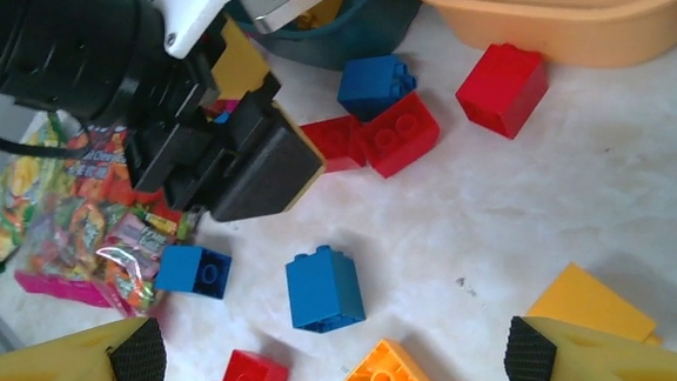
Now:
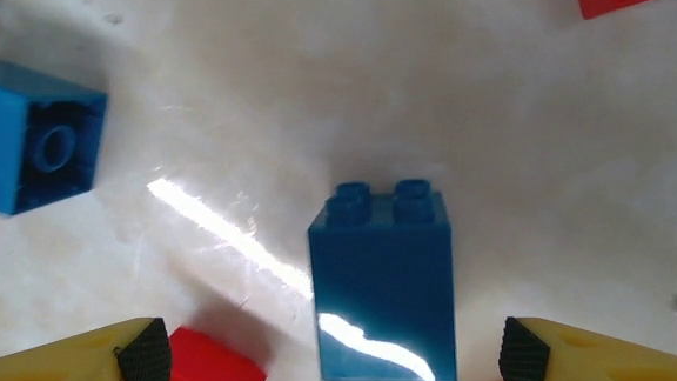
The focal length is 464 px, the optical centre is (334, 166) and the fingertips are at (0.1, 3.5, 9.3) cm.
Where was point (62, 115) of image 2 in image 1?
[213, 261]
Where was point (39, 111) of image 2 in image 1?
[205, 254]
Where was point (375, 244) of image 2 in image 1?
[307, 263]
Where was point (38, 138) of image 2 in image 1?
[203, 266]
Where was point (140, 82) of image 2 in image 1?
[243, 249]
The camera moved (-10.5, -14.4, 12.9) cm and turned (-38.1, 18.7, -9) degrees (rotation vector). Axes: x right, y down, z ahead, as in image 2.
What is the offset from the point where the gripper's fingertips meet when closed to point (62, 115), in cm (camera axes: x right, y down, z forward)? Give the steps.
In image 1: (213, 261)
Lens distortion: small
Corrected for the turn = (213, 261) rotated by (38.1, -18.7, 9) degrees = (7, -124)
Parallax in y = -124 - 115 = -239 px
Pixels from centre = -124 - 166 = -290 px
Depth = (focal length * move down - pixels from centre * move ahead) / parallax = (464 * (-14.4) - (-290) * 12.9) / (-239) = (-6681.6 - (-3741)) / (-239) = -2940.6 / (-239) = 12.3 cm
Right of the camera = (x - centre x) * depth / focal length = (62 - 334) * 12.3 / 464 = -7.2 cm
Down from the camera = (y - centre y) * depth / focal length = (115 - 166) * 12.3 / 464 = -1.4 cm
Offset = (right, down, depth) - fingertips = (-7.2, -1.4, 12.3) - (0.1, 3.5, 9.3) = (-7.3, -4.9, 3.0) cm
Between the fingers? no
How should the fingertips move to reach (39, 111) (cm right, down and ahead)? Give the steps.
In image 1: (205, 254)
Lens distortion: small
Corrected for the turn = (205, 254) rotated by (38.1, -18.7, 9) degrees = (-8, -137)
Parallax in y = -137 - 111 = -248 px
Pixels from centre = -137 - 166 = -303 px
Depth = (focal length * move down - pixels from centre * move ahead) / parallax = (464 * (-14.4) - (-303) * 12.9) / (-248) = (-6681.6 - (-3908.7)) / (-248) = -2772.9 / (-248) = 11.2 cm
Right of the camera = (x - centre x) * depth / focal length = (39 - 334) * 11.2 / 464 = -7.1 cm
Down from the camera = (y - centre y) * depth / focal length = (111 - 166) * 11.2 / 464 = -1.3 cm
Offset = (right, down, depth) - fingertips = (-7.1, -1.3, 11.2) - (0.1, 3.5, 9.3) = (-7.2, -4.8, 1.9) cm
Between the fingers? no
